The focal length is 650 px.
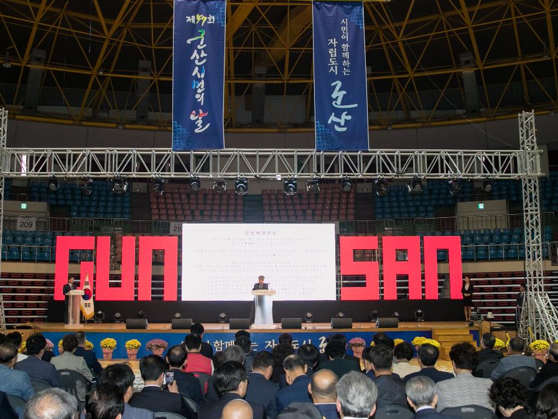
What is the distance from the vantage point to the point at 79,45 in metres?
25.1

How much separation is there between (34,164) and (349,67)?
887cm

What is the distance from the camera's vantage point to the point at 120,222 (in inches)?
1095

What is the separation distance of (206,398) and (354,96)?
925cm

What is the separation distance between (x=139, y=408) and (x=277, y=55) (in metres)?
23.7

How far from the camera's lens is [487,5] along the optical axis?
23786mm

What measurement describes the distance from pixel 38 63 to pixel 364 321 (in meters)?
16.7

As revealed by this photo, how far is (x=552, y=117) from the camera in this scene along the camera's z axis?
2789cm

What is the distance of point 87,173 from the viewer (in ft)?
55.0

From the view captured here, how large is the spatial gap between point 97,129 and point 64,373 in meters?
22.7

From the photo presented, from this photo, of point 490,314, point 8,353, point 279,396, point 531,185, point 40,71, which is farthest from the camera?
point 40,71

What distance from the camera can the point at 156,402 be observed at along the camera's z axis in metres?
5.85

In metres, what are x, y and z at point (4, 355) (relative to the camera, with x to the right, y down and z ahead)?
(-3.13, 1.66, 7.25)

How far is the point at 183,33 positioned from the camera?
14456mm

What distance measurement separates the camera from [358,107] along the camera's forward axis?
14.5 meters

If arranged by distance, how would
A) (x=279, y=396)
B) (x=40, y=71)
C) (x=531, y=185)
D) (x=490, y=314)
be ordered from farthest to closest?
(x=40, y=71)
(x=490, y=314)
(x=531, y=185)
(x=279, y=396)

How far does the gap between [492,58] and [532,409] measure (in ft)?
86.7

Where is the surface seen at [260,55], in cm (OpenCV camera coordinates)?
(-82, -675, 2844)

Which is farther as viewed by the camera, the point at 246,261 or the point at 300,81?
the point at 300,81

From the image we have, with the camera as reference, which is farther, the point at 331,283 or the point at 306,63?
the point at 306,63

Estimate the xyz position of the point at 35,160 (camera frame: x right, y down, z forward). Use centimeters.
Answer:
(-676, -137, 1787)

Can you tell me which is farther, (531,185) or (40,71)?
(40,71)

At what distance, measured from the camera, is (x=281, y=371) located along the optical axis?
816 cm
